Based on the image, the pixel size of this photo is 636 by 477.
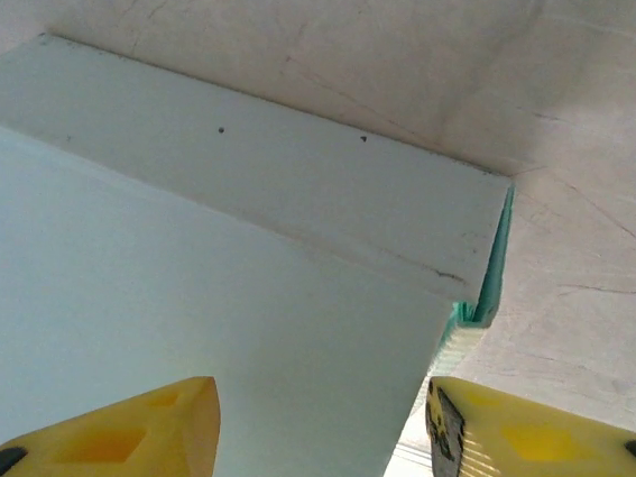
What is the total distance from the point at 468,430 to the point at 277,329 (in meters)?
0.047

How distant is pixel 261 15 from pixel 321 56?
0.65 inches

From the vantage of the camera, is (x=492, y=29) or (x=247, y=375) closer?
(x=492, y=29)

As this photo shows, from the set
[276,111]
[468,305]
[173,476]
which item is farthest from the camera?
[276,111]

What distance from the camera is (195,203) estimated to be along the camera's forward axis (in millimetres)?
101

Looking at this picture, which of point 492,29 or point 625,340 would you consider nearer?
point 492,29

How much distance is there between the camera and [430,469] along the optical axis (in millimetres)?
415

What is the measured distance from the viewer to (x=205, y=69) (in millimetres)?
122

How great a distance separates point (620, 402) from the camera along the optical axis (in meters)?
0.168

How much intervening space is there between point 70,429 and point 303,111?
0.090 metres

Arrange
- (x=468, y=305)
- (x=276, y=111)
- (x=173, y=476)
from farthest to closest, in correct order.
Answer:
(x=276, y=111) → (x=468, y=305) → (x=173, y=476)

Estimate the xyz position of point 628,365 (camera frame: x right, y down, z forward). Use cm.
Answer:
(10.4, 4.2, 14.7)

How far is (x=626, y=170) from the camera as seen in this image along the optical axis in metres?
0.092

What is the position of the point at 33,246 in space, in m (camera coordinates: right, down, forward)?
(-0.075, 0.002, 0.114)

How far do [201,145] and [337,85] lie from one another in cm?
3.7

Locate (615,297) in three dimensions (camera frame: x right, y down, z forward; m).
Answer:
(0.084, 0.017, 0.124)

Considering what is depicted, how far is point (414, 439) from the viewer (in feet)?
1.141

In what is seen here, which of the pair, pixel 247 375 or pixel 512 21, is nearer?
pixel 512 21

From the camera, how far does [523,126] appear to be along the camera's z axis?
9.5cm

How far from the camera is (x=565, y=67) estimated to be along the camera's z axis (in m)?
0.081

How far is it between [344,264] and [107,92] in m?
0.086

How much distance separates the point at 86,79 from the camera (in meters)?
0.127

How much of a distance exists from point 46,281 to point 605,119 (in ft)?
0.448
